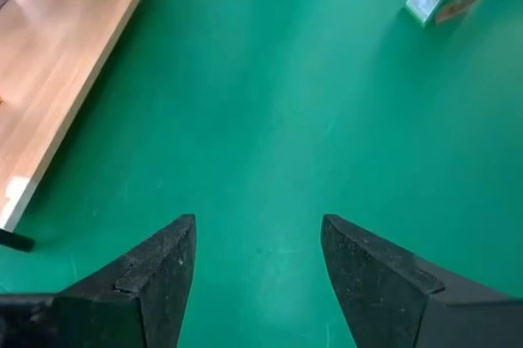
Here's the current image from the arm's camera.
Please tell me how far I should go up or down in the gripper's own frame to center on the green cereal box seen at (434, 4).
For the arm to point straight at the green cereal box seen at (434, 4), its up/down shift in the gripper's own frame is 11.0 centimetres up.
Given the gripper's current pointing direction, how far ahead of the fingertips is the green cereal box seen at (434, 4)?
About 31.1 centimetres, forward only.
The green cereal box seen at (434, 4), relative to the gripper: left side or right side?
The green cereal box seen at (434, 4)? right.
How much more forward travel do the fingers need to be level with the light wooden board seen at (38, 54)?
Something like 23.5 centimetres.
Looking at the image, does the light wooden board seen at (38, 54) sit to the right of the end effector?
No.
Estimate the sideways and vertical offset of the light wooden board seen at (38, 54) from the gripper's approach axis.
Move 19.8 centimetres to the left and 5.6 centimetres up.
